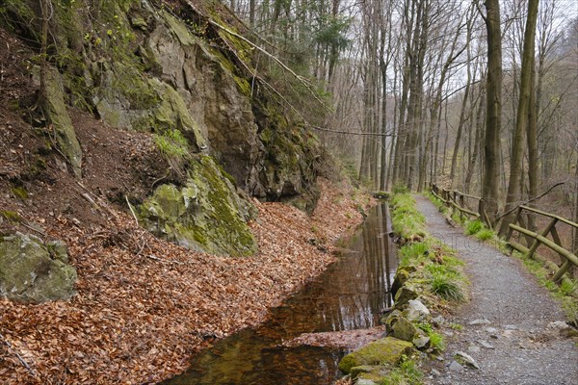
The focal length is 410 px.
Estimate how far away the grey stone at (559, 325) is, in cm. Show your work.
Edges: (548, 324), (571, 327)
Real span ≈ 33.4 cm
Apparent span = √((571 − 548)² + (327 − 324)²) = 23 px
Depth = focal length × real span ÷ apparent span = 410 × 33.4 ÷ 23 = 595.4 cm
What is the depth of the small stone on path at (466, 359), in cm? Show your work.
Edges: (454, 352), (479, 367)
Real span ≈ 37.8 cm
Apparent span = √((479 − 454)² + (367 − 352)²) = 29 px
Depth = focal length × real span ÷ apparent span = 410 × 37.8 ÷ 29 = 534.4 cm
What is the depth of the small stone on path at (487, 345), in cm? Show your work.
Edges: (477, 340), (494, 348)
Real span ≈ 25.7 cm
Apparent span = √((494 − 477)² + (348 − 340)²) = 19 px
Depth = focal length × real span ÷ apparent span = 410 × 25.7 ÷ 19 = 554.6 cm
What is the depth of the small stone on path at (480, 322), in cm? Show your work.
Edges: (467, 323), (491, 322)
Real span ≈ 37.1 cm
Apparent span = √((491 − 467)² + (323 − 322)²) = 24 px
Depth = focal length × real span ÷ apparent span = 410 × 37.1 ÷ 24 = 633.8 cm
